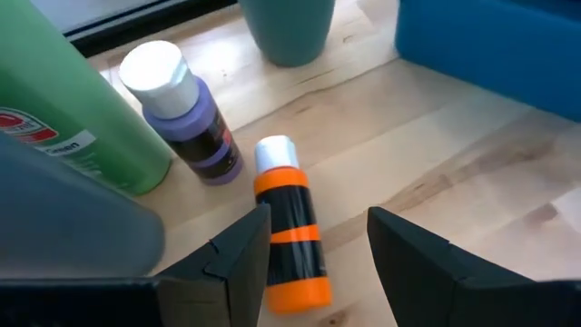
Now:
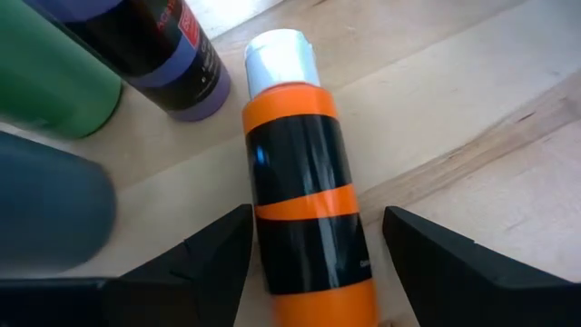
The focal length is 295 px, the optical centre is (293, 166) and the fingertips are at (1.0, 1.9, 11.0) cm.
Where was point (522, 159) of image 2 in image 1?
[417, 211]
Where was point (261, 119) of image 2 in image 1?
[265, 187]
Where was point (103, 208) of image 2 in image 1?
[155, 240]
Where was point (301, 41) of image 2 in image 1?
[288, 142]
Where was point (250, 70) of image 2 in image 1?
[258, 157]
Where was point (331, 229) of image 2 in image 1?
[304, 248]
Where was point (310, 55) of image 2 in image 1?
[293, 149]
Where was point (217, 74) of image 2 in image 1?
[236, 157]
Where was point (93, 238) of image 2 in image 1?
[147, 259]
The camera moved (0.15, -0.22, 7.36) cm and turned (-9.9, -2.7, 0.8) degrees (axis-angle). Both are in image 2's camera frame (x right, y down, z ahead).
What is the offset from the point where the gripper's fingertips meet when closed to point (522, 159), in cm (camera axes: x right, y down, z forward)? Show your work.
Match in image 1: (417, 211)
Lens distortion: small
With the camera's turn undone = (417, 211) rotated by (9.9, 2.7, -0.8) degrees = (433, 158)
Parallax in x = 433 − 522 = -89 px
Pixels from centre = 433 − 293 = 140 px
Depth = (focal length × move right − pixels from centre × move ahead) / parallax = (295 × 0.15 − 140 × 7.36) / (-89) = (44.25 − 1030.4) / (-89) = -986.15 / (-89) = 11.1 cm
Right of the camera = (x − centre x) × depth / focal length = (522 − 293) × 11.1 / 295 = 8.6 cm
Down from the camera = (y − centre y) × depth / focal length = (159 − 166) × 11.1 / 295 = -0.3 cm
Offset = (right, down, depth) − fingertips = (8.6, -0.3, 11.1) − (1.0, 1.9, 11.0) = (7.6, -2.2, 0.1) cm
Would closing now pinch that exact spot? no
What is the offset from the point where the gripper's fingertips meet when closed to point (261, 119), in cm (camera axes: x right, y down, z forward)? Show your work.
Match in image 1: (265, 187)
Lens distortion: small
With the camera's turn undone = (265, 187) rotated by (9.9, 2.7, -0.8) degrees = (279, 136)
Parallax in x = 279 − 261 = 18 px
Pixels from centre = 279 − 293 = -14 px
Depth = (focal length × move right − pixels from centre × move ahead) / parallax = (295 × 0.15 − (-14) × 7.36) / 18 = (44.25 − (-103.04)) / 18 = 147.29 / 18 = 8.2 cm
Right of the camera = (x − centre x) × depth / focal length = (261 − 293) × 8.2 / 295 = -0.9 cm
Down from the camera = (y − centre y) × depth / focal length = (119 − 166) × 8.2 / 295 = -1.3 cm
Offset = (right, down, depth) − fingertips = (-0.9, -1.3, 8.2) − (1.0, 1.9, 11.0) = (-1.9, -3.2, -2.8) cm
Would closing now pinch that exact spot? no
